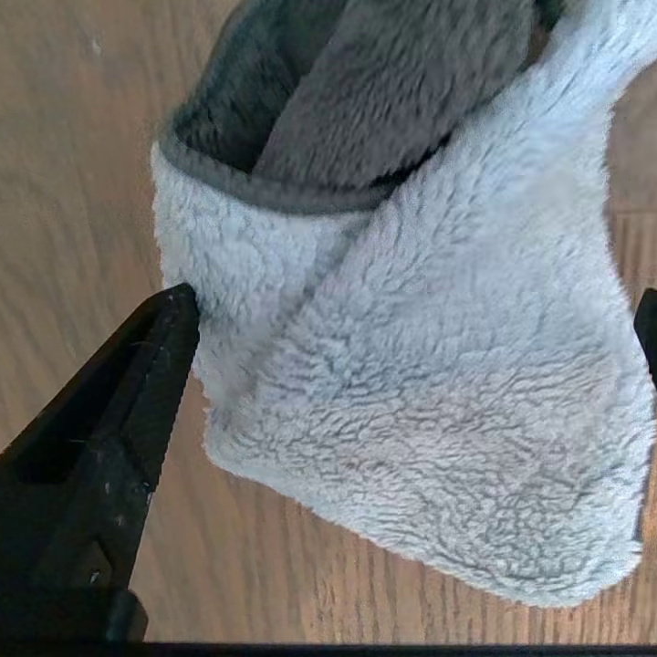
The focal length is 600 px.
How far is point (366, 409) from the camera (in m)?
0.117
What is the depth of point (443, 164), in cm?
10.4
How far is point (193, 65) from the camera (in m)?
0.144
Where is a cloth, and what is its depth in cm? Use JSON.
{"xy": [419, 361], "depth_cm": 11.2}
